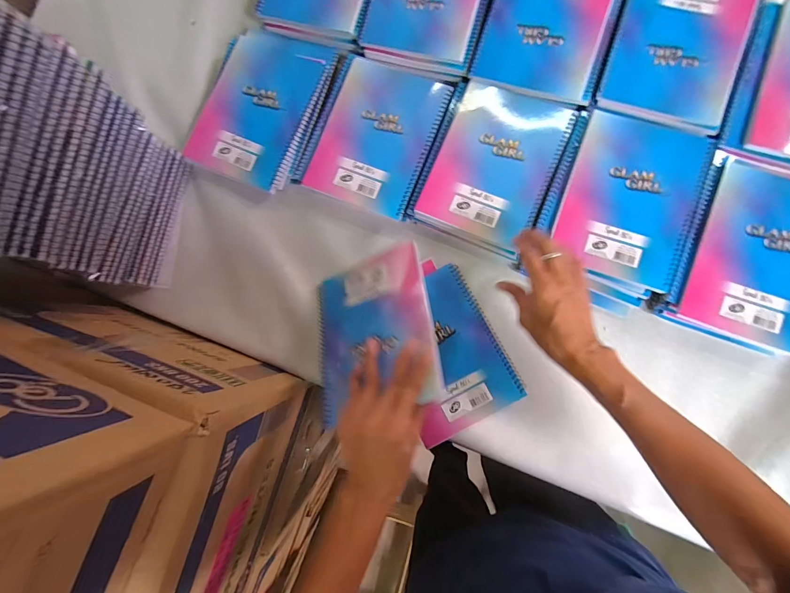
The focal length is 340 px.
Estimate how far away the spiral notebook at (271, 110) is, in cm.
49.9
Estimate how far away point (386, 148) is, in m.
0.467
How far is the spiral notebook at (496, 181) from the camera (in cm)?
45.0
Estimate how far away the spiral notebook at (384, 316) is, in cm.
40.2
